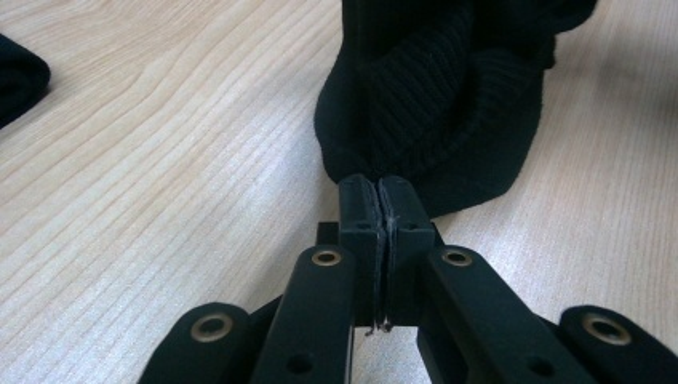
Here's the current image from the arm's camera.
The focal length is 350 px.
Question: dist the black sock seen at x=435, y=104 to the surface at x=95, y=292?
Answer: 12.3 cm.

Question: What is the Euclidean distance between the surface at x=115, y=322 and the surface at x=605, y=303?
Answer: 16.8 cm.

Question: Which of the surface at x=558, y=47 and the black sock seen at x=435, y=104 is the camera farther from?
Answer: The surface at x=558, y=47.

